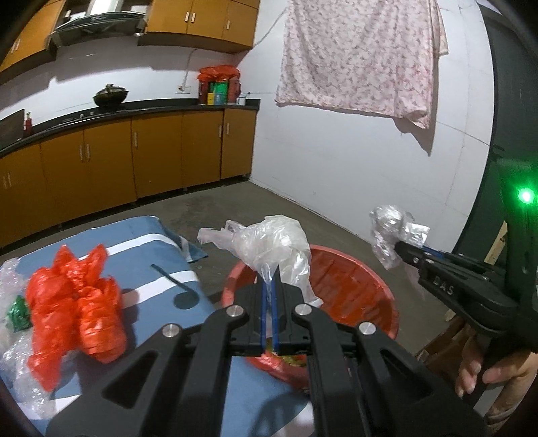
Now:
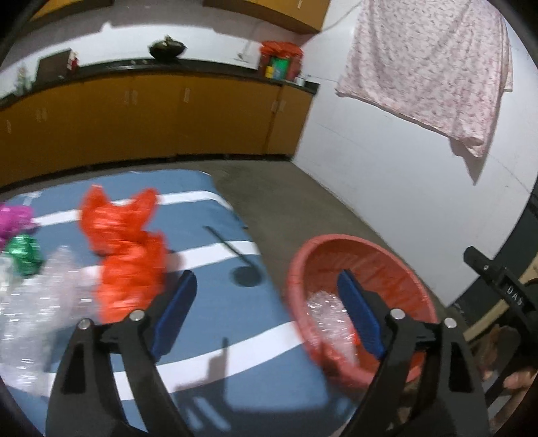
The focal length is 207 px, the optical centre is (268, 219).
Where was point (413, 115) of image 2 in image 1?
[353, 106]
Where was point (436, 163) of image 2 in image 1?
[386, 145]
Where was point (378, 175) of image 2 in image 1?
[332, 173]
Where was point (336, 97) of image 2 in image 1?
[277, 108]
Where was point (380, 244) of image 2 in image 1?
[351, 238]
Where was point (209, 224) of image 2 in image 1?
[154, 262]
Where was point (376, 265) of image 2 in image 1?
[323, 264]
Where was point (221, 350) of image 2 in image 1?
hidden
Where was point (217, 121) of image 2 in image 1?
[169, 158]
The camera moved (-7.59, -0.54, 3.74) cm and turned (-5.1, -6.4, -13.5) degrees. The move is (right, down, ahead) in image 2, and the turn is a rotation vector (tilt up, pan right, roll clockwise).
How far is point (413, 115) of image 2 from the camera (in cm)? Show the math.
Match in image 1: (353, 106)
Lens distortion: too large to triangulate
Depth by eye ≈ 94.4 cm
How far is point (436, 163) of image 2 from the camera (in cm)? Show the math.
Match in image 1: (386, 145)
Lens distortion: too large to triangulate
Depth by eye ≈ 89.8 cm
